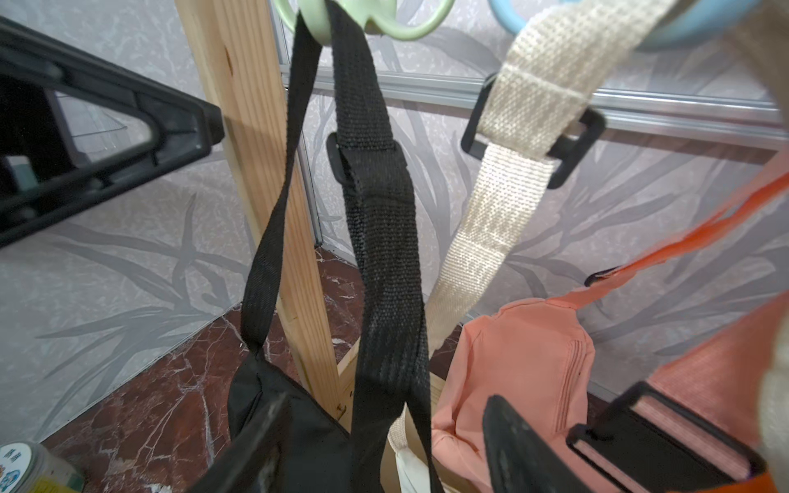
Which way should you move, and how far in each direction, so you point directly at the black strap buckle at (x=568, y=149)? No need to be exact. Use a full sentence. In the plane at right angles to the fingers, the tool must move to align with the black strap buckle at (x=568, y=149) by 0.06 m right and 0.07 m up.
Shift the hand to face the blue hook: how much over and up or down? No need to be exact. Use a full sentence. Along its own axes, the gripper should go toward the blue hook by 0.06 m right and 0.10 m up.
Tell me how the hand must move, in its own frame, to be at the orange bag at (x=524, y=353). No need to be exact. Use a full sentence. In the end effector's own frame, reaching the orange bag at (x=524, y=353) takes a move of 0.18 m right, 0.19 m down and 0.20 m forward.
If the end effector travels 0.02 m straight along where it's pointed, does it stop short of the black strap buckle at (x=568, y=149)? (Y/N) Y
